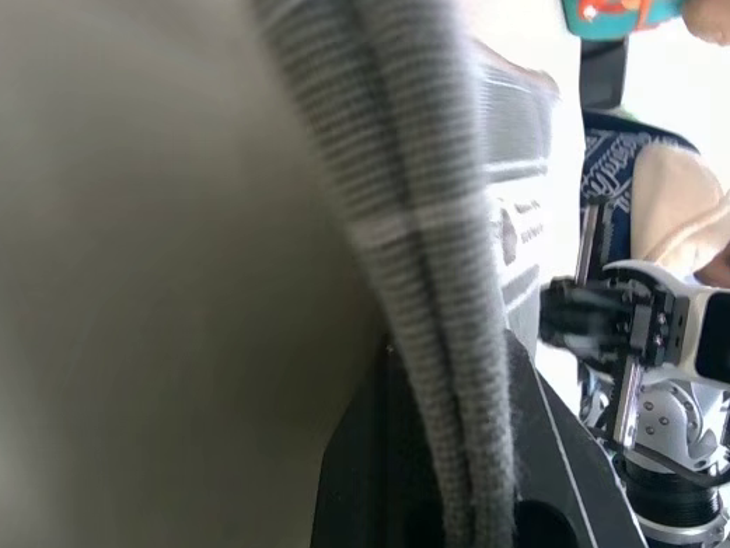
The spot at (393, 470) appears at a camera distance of six centimetres.
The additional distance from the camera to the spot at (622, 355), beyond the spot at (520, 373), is sixteen centimetres.
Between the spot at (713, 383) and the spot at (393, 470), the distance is twenty-two centimetres.
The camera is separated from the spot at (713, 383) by twenty-two centimetres.
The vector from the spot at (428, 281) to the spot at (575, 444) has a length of three centimetres.
